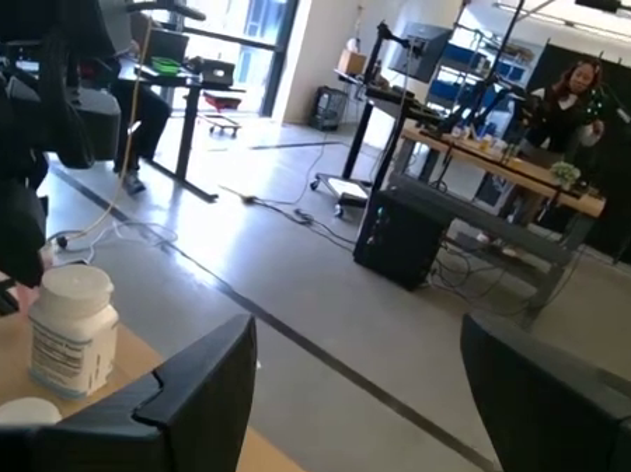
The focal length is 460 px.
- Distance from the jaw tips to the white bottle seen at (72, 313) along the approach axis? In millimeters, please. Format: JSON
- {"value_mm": 153}
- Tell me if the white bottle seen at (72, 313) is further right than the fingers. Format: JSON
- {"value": false}
